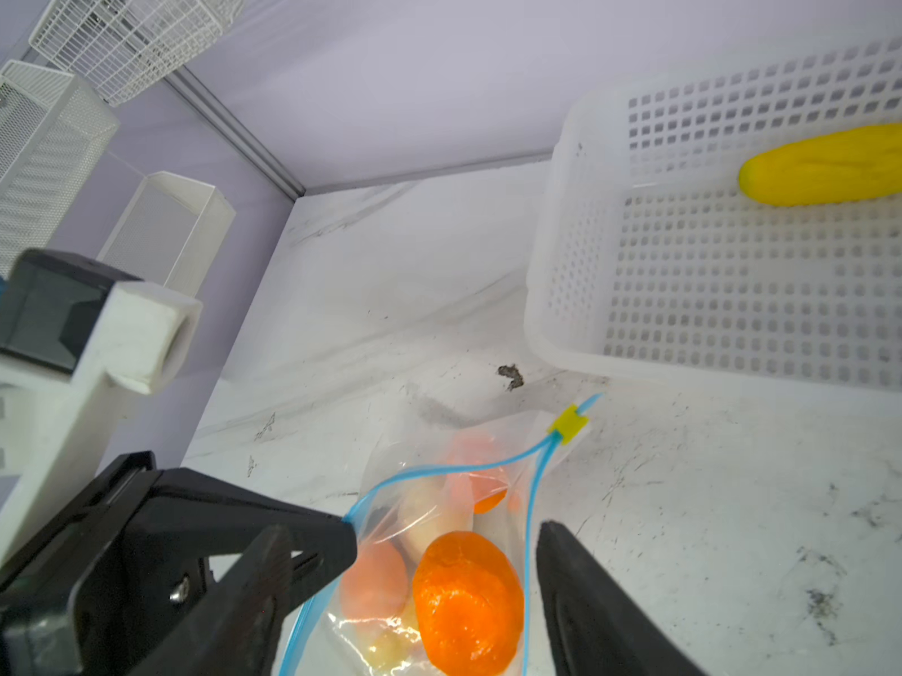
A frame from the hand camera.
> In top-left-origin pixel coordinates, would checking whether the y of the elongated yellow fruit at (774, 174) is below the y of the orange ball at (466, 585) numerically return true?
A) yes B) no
A
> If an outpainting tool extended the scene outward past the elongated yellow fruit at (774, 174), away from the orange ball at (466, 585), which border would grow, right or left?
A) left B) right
B
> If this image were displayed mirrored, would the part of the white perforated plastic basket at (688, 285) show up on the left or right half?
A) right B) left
B
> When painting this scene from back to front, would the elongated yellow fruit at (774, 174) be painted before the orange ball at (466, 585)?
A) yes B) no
A
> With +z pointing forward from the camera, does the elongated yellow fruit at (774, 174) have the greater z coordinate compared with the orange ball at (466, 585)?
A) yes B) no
A
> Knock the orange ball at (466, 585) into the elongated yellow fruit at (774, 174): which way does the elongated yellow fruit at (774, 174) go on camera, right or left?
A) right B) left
A
